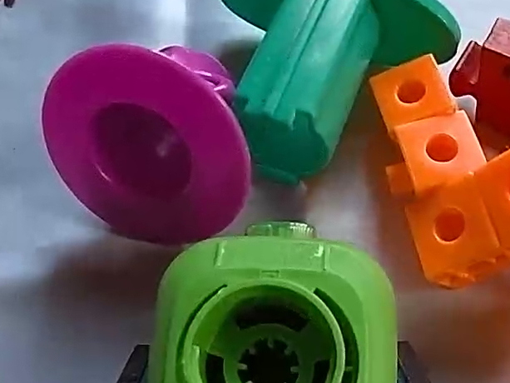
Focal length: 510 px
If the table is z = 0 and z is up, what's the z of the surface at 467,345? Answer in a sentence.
Its height is 0 millimeters.
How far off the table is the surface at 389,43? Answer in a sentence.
Its height is 16 millimeters.
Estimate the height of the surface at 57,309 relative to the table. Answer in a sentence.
Its height is 0 millimeters.
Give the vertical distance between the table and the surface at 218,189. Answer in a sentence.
It's 20 millimeters up.
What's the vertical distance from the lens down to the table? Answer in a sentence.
The camera is at 123 millimeters.
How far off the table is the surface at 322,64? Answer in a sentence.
It's 29 millimeters up.
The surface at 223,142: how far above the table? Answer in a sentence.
It's 31 millimeters up.
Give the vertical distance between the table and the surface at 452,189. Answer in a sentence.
It's 20 millimeters up.
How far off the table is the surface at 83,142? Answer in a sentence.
Its height is 26 millimeters.
